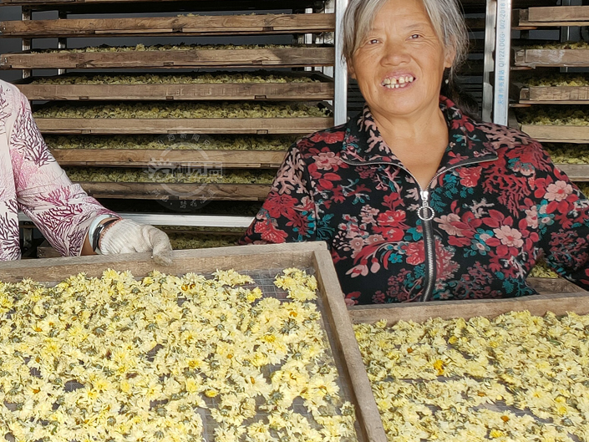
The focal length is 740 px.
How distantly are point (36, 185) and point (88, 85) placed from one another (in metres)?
1.23

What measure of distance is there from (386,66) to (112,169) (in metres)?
1.92

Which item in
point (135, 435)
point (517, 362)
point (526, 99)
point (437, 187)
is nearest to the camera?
point (135, 435)

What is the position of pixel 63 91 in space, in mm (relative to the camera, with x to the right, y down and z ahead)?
(-1038, -580, 3216)

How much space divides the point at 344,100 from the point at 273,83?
1.04ft

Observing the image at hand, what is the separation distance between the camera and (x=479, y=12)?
15.5ft

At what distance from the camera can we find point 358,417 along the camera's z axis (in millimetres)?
1241

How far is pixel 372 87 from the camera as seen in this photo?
2.10 meters

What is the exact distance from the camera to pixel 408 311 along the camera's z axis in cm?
176

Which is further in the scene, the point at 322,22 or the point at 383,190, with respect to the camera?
the point at 322,22

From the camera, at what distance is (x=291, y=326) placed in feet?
4.81

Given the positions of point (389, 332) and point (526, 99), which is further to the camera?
point (526, 99)

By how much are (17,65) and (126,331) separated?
2.20 meters

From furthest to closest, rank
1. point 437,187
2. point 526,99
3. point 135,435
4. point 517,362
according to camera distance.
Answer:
1. point 526,99
2. point 437,187
3. point 517,362
4. point 135,435

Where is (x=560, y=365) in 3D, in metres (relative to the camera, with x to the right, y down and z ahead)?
(0.53, 0.29, 1.58)

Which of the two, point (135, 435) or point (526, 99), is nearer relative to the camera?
point (135, 435)

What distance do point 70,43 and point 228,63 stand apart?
3.43m

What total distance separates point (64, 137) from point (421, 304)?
239 centimetres

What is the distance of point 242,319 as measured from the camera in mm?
1493

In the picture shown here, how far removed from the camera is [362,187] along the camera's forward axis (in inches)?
81.8

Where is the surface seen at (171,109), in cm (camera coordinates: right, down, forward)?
(-57, -52, 341)

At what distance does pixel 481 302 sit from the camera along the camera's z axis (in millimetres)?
1806

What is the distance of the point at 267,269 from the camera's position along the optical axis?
1.66 metres
